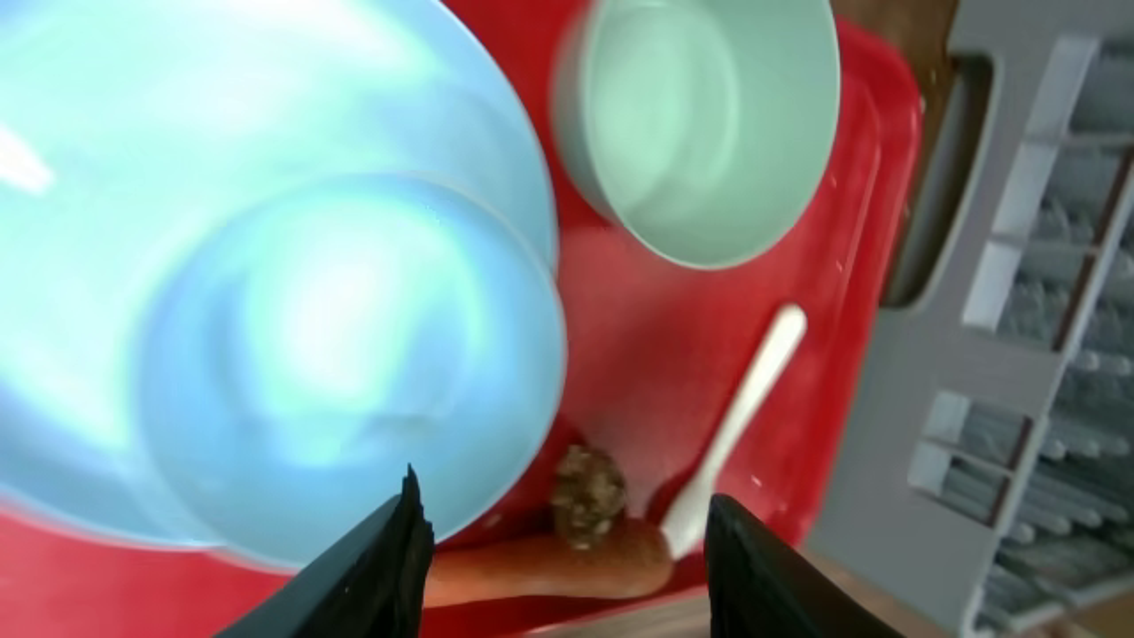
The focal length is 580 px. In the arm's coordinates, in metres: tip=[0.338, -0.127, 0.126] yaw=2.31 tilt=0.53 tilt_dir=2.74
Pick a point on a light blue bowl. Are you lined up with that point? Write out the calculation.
Light blue bowl: pixel (351, 346)
Spot straight below the gripper: (391, 332)
Gap right in the image: about -0.014 m
Gap up in the image: about -0.003 m
Image right, in the arm's axes = (cos(yaw), sin(yaw)) = (cos(2.31), sin(2.31)) = (-0.674, 0.739)
Image up, in the arm's axes = (-sin(yaw), cos(yaw)) = (-0.739, -0.674)
Move = gap right * image right + gap up * image up = -0.014 * (-0.674, 0.739) + (-0.003) * (-0.739, -0.674) = (0.012, -0.008) m
Goal = tip + move = (0.338, -0.127) + (0.012, -0.008) = (0.350, -0.135) m
Length of the move = sqrt(0.012^2 + (-0.008)^2) = 0.014 m
Lined up (within 0.02 m)? 0.014 < 0.02, so yes
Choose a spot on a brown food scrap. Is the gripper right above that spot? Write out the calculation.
Brown food scrap: pixel (589, 497)
Spot straight below the gripper: (391, 332)
Gap right in the image: about 0.077 m
Gap up in the image: about -0.080 m
Image right, in the arm's axes = (cos(yaw), sin(yaw)) = (cos(2.31), sin(2.31)) = (-0.674, 0.739)
Image up, in the arm's axes = (-sin(yaw), cos(yaw)) = (-0.739, -0.674)
Move = gap right * image right + gap up * image up = 0.077 * (-0.674, 0.739) + (-0.080) * (-0.739, -0.674) = (0.007, 0.111) m
Goal = tip + move = (0.338, -0.127) + (0.007, 0.111) = (0.345, -0.016) m
Length of the move = sqrt(0.007^2 + 0.111^2) = 0.111 m
Lined up (within 0.02 m)? 0.111 >= 0.02, so no
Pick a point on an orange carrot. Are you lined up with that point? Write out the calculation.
Orange carrot: pixel (534, 566)
Spot straight below the gripper: (391, 332)
Gap right in the image: about 0.052 m
Gap up in the image: about -0.107 m
Image right, in the arm's axes = (cos(yaw), sin(yaw)) = (cos(2.31), sin(2.31)) = (-0.674, 0.739)
Image up, in the arm's axes = (-sin(yaw), cos(yaw)) = (-0.739, -0.674)
Move = gap right * image right + gap up * image up = 0.052 * (-0.674, 0.739) + (-0.107) * (-0.739, -0.674) = (0.044, 0.111) m
Goal = tip + move = (0.338, -0.127) + (0.044, 0.111) = (0.382, -0.016) m
Length of the move = sqrt(0.044^2 + 0.111^2) = 0.119 m
Lined up (within 0.02 m)? 0.119 >= 0.02, so no
